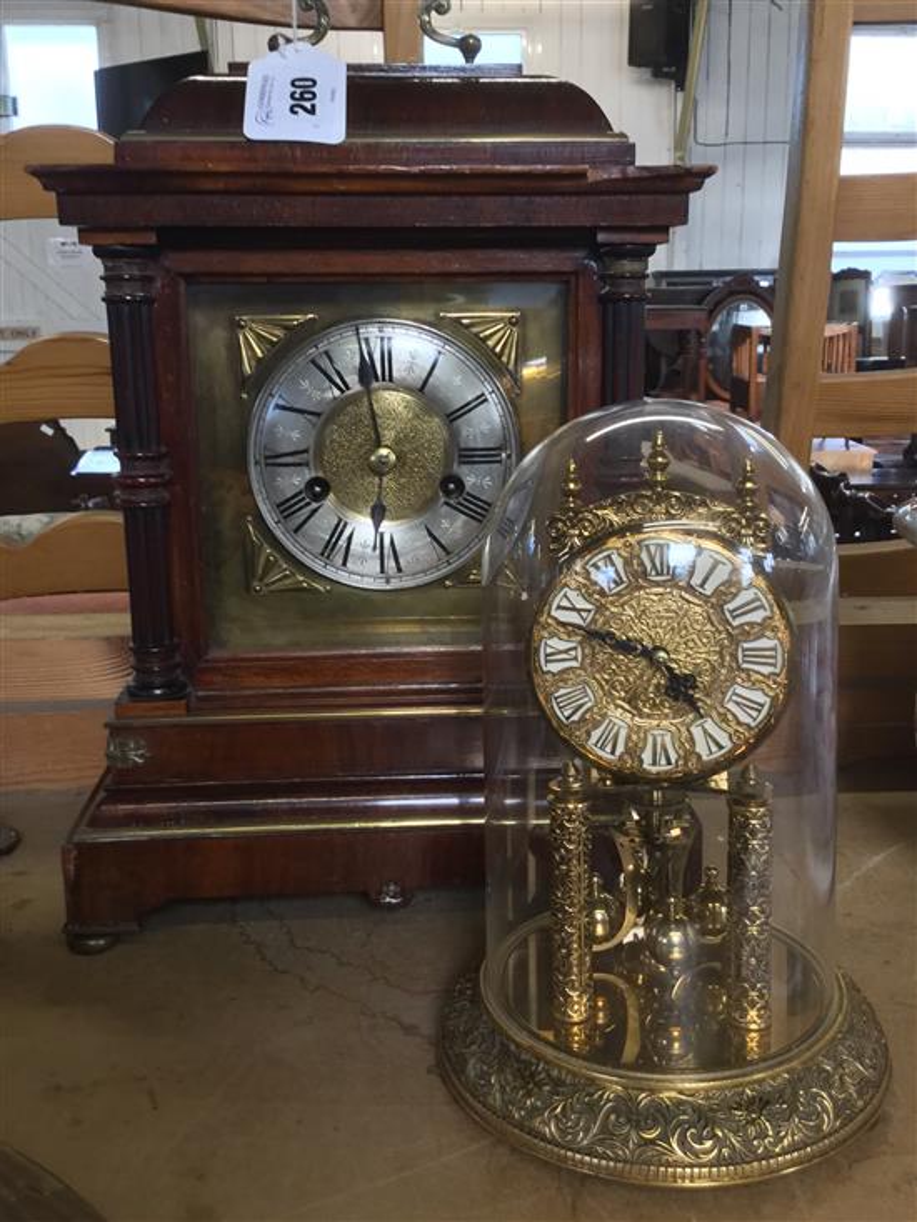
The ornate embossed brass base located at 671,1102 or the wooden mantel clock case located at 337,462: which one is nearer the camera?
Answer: ornate embossed brass base
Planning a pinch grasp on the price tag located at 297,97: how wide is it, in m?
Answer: 0.046
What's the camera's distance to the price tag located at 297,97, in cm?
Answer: 89.5
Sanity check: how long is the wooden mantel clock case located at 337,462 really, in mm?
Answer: 404
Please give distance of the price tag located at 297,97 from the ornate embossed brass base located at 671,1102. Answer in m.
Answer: 0.472
